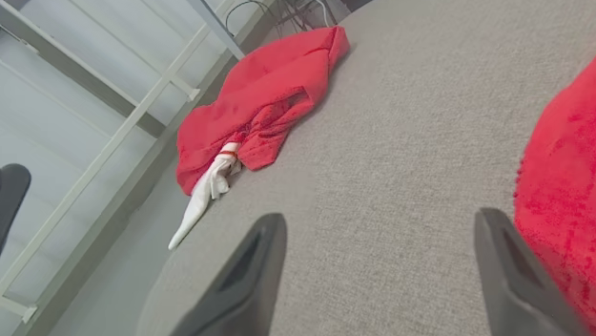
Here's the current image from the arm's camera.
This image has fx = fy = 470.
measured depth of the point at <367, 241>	24.9cm.
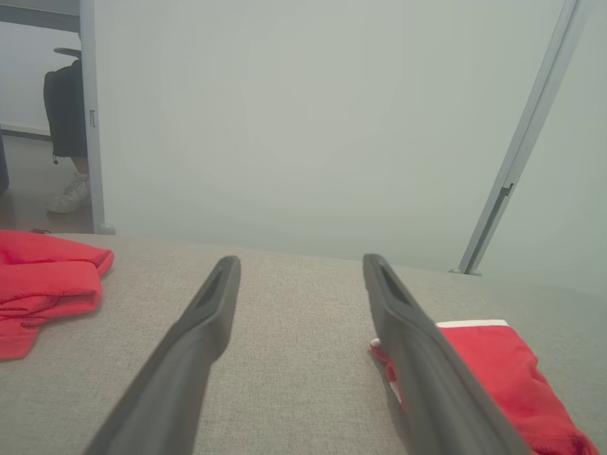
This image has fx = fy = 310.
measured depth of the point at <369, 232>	81.1cm.
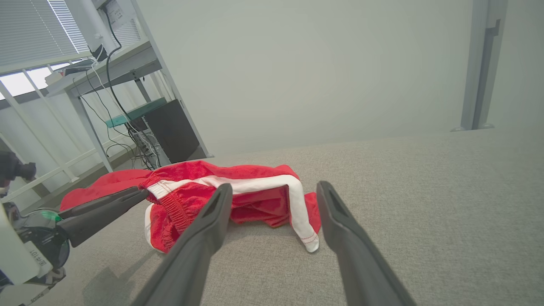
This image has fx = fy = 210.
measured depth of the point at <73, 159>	197.1cm.
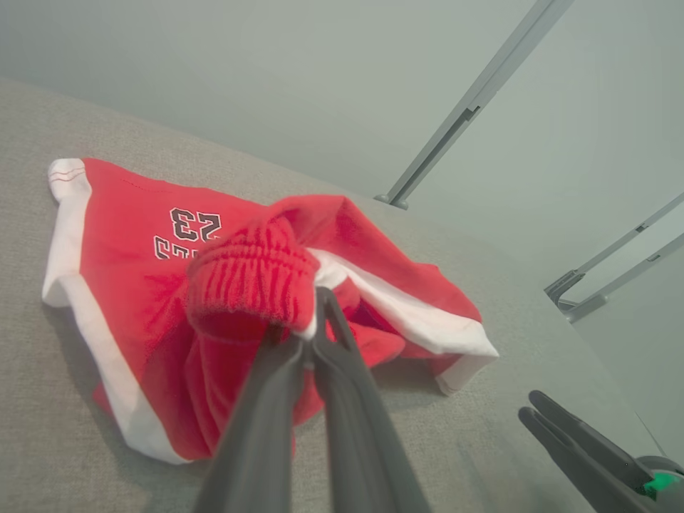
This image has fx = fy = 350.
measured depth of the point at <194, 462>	15.2cm.
